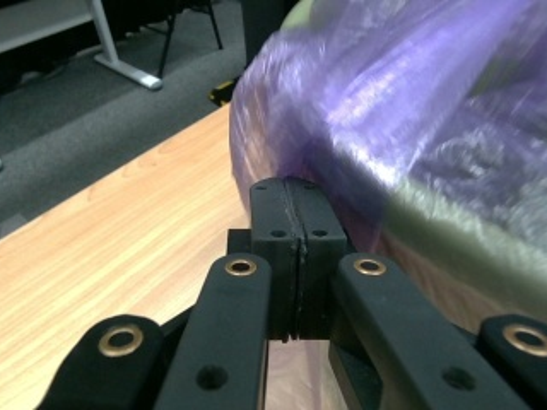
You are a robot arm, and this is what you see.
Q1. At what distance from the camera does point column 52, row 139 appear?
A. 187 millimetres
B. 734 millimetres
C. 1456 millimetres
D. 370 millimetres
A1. C. 1456 millimetres

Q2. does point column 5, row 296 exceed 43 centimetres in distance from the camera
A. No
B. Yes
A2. A. No

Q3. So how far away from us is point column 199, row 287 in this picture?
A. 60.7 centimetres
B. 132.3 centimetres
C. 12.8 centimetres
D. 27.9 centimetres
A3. D. 27.9 centimetres

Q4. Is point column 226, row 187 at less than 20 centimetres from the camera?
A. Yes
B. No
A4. B. No

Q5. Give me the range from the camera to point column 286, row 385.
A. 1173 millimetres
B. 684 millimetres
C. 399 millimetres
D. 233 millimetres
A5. D. 233 millimetres

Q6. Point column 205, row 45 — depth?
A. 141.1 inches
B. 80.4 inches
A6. B. 80.4 inches

